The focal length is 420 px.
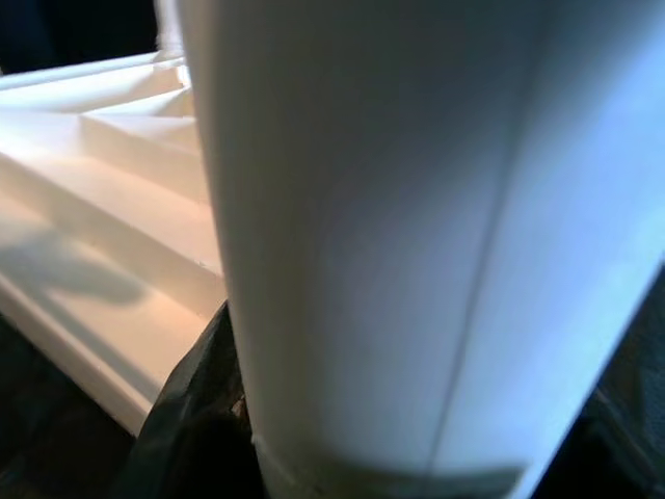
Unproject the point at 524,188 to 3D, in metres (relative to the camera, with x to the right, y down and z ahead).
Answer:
(0.021, -0.006, 0.045)

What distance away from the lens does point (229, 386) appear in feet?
0.204

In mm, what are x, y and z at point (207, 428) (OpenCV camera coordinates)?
(-17, 25, 57)

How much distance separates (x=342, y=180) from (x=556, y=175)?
0.91 inches

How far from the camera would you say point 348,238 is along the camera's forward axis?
0.049 m

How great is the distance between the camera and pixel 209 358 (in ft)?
0.213

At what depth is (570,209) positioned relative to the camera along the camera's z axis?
0.047 m

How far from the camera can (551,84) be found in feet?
0.134

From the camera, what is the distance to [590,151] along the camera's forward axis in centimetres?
4.4

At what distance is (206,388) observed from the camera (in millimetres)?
61

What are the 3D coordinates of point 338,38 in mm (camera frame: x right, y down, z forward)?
(1, -20, 41)

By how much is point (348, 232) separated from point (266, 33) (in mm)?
23

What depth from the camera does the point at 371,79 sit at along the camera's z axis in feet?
0.138

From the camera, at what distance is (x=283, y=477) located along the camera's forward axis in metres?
0.061

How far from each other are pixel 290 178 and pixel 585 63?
1.26 inches

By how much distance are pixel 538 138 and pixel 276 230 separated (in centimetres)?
3.1

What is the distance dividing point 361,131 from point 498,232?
19 millimetres

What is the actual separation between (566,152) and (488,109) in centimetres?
1.0
